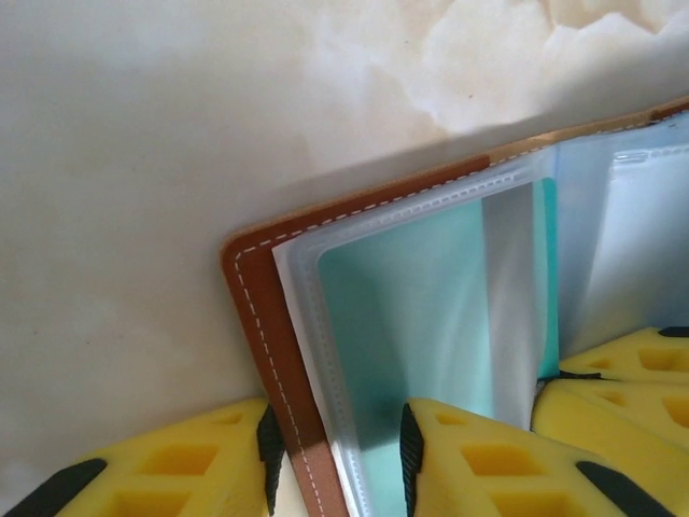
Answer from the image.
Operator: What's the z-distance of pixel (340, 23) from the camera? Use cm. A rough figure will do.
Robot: Approximately 7 cm
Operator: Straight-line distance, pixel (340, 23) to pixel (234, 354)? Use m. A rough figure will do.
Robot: Approximately 0.06 m
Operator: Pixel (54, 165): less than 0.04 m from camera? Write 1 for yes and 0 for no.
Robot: 0
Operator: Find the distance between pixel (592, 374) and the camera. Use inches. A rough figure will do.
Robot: Approximately 4 in
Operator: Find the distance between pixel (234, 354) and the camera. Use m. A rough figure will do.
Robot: Approximately 0.08 m
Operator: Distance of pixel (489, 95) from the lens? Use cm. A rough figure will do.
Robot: Approximately 9 cm
